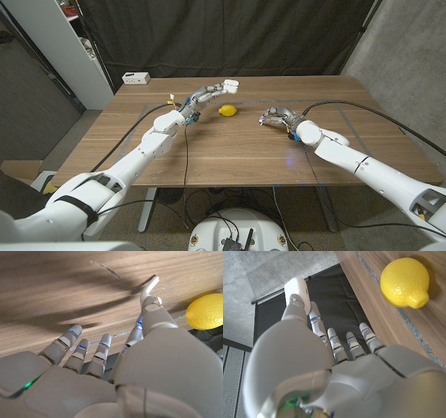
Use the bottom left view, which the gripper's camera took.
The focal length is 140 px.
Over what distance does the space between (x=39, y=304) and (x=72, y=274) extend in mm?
41

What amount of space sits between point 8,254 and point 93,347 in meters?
0.27

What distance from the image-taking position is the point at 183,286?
198mm

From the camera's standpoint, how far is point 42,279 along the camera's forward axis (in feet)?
0.32

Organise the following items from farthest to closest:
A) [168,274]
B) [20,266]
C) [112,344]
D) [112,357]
[112,357], [112,344], [168,274], [20,266]

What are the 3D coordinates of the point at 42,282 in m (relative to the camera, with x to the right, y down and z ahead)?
(-0.051, -0.035, 0.100)

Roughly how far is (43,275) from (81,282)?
30mm

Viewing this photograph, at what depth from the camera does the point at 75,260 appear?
0.307 feet

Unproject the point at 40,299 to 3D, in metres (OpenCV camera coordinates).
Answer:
(-0.060, -0.027, 0.115)

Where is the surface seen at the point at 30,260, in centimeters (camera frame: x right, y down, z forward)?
(-4.8, -4.0, 8.2)

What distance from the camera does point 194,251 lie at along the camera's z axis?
134mm

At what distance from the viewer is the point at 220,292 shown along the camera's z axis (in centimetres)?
28.2

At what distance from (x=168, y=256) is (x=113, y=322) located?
0.12 meters

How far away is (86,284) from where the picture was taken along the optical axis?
0.12 metres

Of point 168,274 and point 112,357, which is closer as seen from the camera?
point 168,274

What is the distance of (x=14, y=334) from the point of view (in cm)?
15.0

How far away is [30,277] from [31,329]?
7.9cm

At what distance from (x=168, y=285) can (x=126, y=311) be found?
0.06 m

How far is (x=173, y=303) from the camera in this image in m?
0.25

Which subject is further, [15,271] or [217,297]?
[217,297]

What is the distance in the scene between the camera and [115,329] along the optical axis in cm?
26.4

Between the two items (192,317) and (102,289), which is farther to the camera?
(192,317)

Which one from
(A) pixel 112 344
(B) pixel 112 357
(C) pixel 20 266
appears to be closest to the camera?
(C) pixel 20 266
